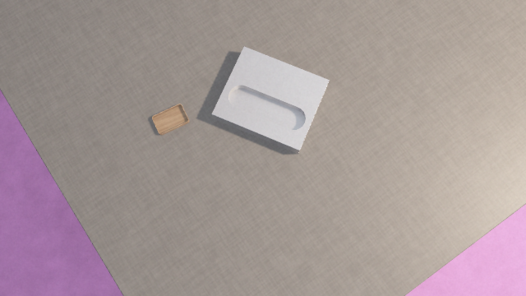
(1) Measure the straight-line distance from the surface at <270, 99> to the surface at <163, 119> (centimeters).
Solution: 24.7
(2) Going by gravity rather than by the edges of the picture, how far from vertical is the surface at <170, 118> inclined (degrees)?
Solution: 90
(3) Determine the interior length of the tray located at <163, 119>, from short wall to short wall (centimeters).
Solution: 7.0
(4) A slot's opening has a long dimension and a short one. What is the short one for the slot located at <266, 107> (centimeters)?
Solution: 5.4
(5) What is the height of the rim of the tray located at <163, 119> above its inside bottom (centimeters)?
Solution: 0.8
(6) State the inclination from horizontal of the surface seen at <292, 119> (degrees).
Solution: 0
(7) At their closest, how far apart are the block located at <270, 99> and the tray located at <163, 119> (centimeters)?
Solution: 5.4
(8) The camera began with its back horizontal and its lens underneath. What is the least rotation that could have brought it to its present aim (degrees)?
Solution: 14
